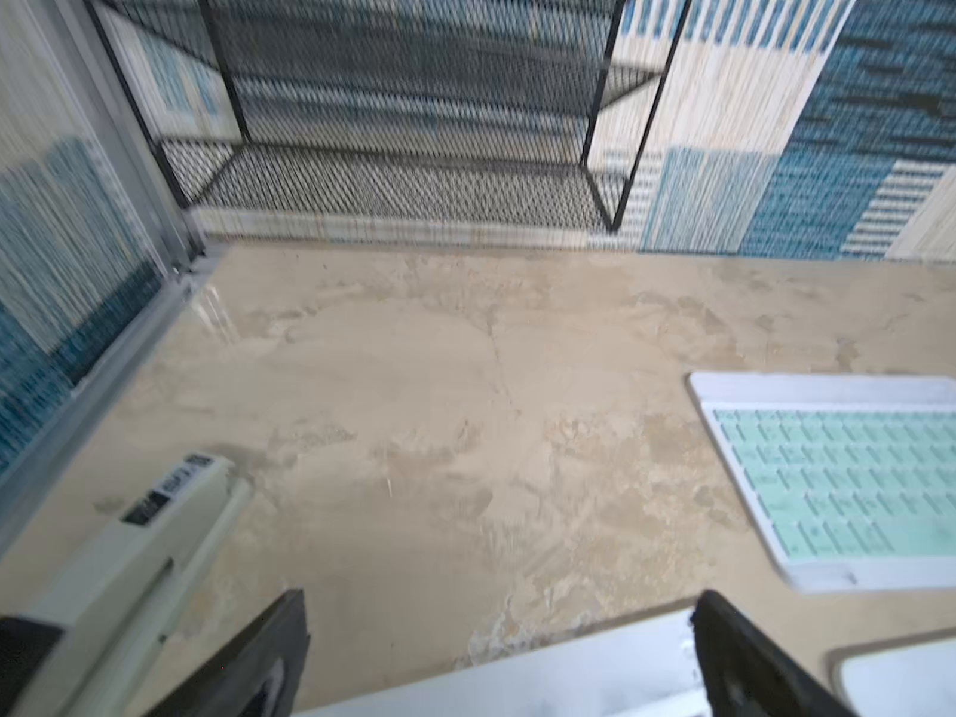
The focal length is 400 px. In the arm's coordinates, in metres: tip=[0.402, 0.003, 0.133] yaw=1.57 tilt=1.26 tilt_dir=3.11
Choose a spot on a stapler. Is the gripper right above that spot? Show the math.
Stapler: at (138, 546)
Going straight down, the gripper lands at: (486, 668)
Gap right in the picture ≈ -0.143 m
Gap up in the picture ≈ 0.031 m
Picture right, in the arm's axes = (cos(yaw), sin(yaw)) = (cos(1.57), sin(1.57)) = (0.001, 1.000)
Picture up, in the arm's axes = (-sin(yaw), cos(yaw)) = (-1.000, 0.001)
Move = gap right × picture right + gap up × picture up = -0.143 × (0.001, 1.000) + 0.031 × (-1.000, 0.001) = (-0.031, -0.143) m
Goal = tip + move = (0.402, 0.003) + (-0.031, -0.143) = (0.371, -0.140) m
Length of the move = √((-0.031)² + (-0.143)²) = 0.146 m
Lined up (within 0.02 m)? 0.146 ≥ 0.02, so no
